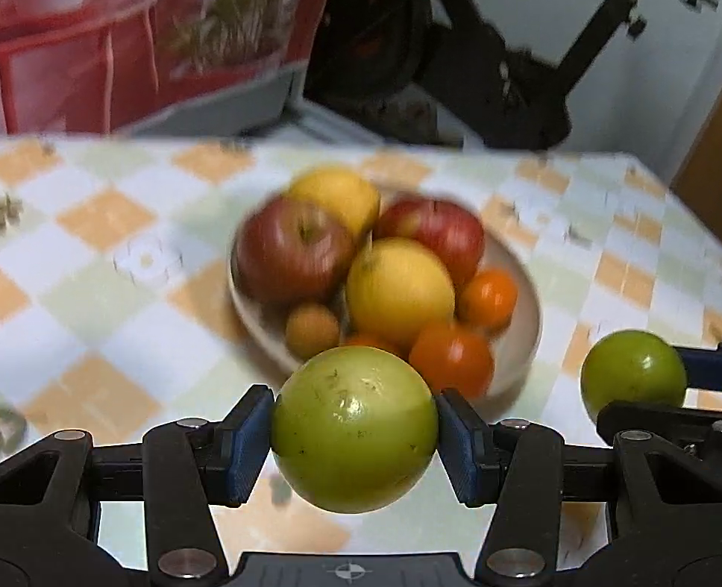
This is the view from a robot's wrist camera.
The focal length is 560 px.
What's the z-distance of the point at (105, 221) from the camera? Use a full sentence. Looking through the camera, the point at (105, 221) is about 34.8 cm away.
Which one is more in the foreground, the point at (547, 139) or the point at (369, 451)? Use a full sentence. Looking at the point at (547, 139) and the point at (369, 451), the camera sits closer to the point at (369, 451).
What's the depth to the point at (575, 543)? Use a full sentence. The point at (575, 543) has a depth from the camera of 25.6 cm.
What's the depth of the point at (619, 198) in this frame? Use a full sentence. The distance from the camera to the point at (619, 198) is 53.8 cm.
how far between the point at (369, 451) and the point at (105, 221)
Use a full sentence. Measured point to point, the point at (369, 451) and the point at (105, 221) are 29.1 cm apart.
